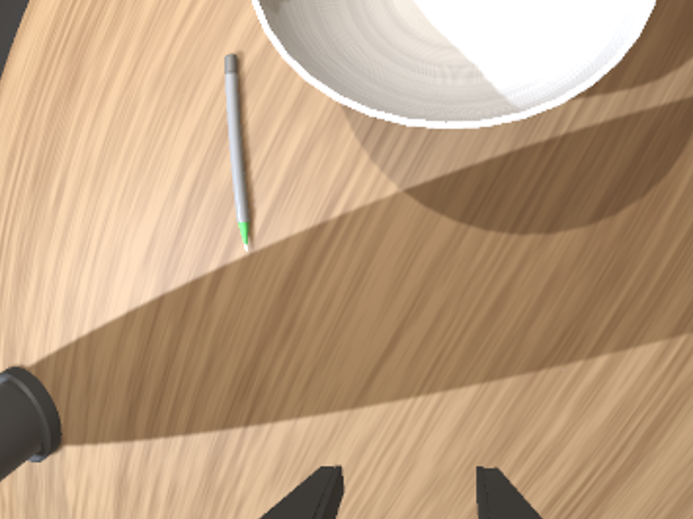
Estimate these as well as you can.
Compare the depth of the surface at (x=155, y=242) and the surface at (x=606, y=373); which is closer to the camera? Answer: the surface at (x=606, y=373)
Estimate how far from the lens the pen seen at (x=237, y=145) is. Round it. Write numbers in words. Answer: thirty-two centimetres
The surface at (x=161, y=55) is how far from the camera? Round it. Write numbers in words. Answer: thirty-four centimetres
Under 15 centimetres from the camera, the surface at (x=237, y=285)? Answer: no
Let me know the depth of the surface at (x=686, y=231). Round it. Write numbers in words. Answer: twenty-seven centimetres
